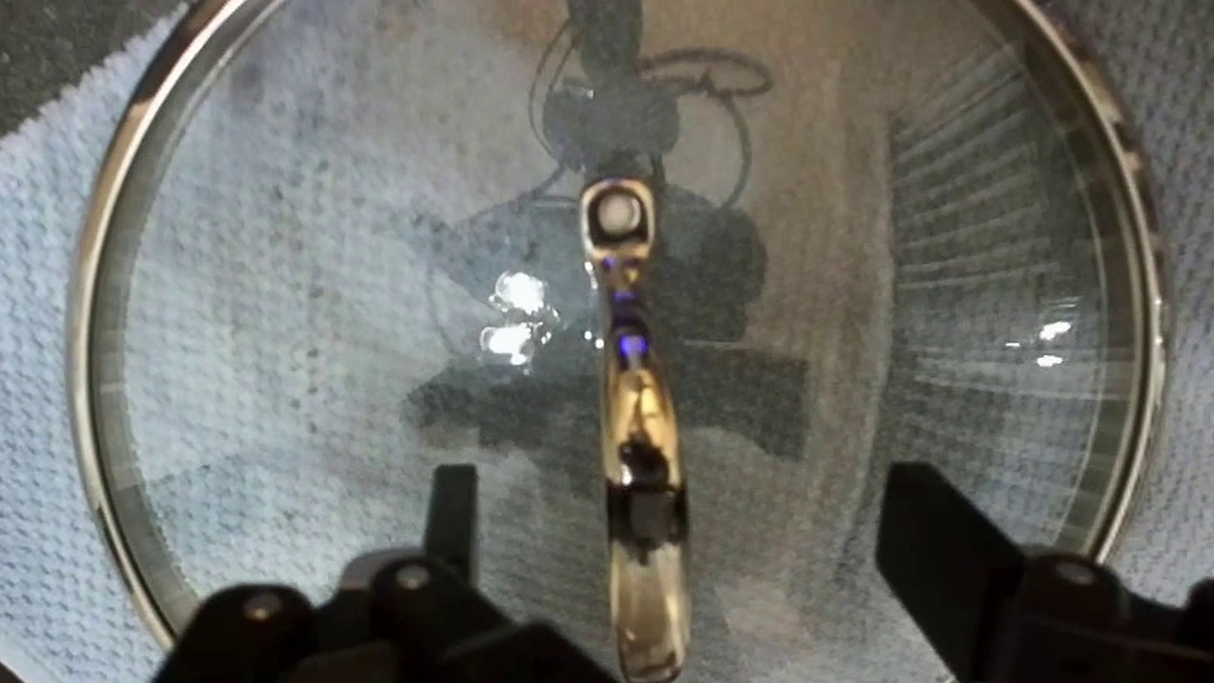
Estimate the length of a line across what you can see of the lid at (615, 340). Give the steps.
True size ≈ 23.7 cm
Opposite edges: (73, 340), (1160, 340)
Size in pixels = 1160 − 73 = 1087 px
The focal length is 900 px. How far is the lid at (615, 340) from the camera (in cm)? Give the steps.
Distance = focal length × true size / size in pixels = 900 × 23.7 / 1087 = 19.6 cm
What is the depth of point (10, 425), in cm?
21.3
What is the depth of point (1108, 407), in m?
0.206
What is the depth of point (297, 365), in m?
0.212
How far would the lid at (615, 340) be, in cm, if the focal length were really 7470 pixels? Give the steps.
Distance = focal length × true size / size in pixels = 7470 × 23.7 / 1087 = 162.9 cm
